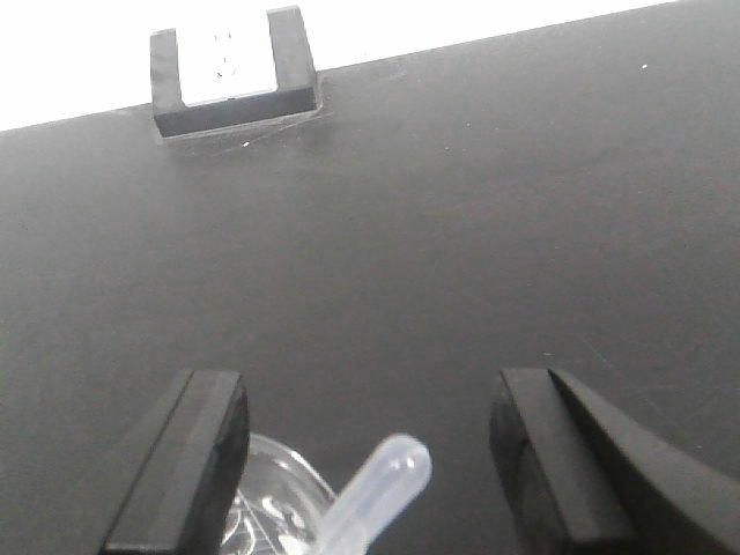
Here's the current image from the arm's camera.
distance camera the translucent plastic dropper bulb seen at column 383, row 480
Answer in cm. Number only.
11.8

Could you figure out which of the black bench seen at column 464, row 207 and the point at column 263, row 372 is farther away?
black bench seen at column 464, row 207

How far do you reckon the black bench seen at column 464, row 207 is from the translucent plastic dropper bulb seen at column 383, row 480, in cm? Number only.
28.1

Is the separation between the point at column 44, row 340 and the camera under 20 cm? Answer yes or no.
No.

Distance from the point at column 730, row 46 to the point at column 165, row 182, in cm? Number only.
48.9

